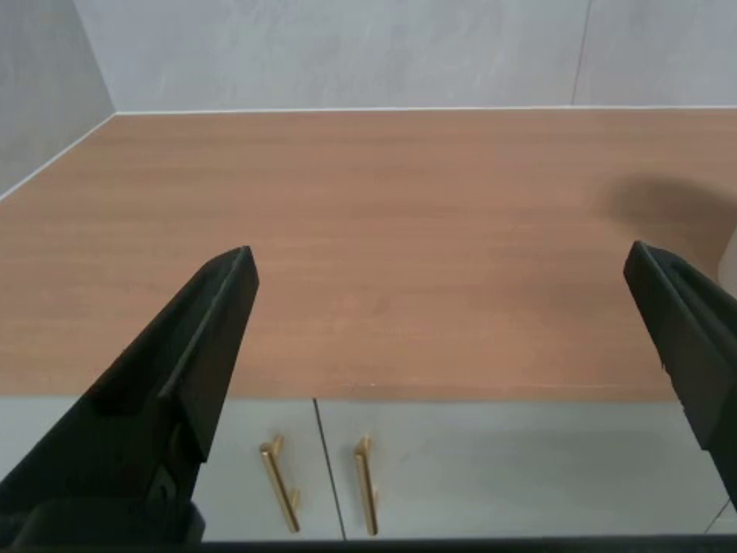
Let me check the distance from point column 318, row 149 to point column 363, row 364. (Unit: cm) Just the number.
43
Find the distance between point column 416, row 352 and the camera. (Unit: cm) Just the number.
40
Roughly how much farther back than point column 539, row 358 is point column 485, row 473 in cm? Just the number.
8
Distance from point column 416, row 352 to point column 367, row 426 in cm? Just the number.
8
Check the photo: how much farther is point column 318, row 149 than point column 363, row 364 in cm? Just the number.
34
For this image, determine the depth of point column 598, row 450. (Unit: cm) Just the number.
42
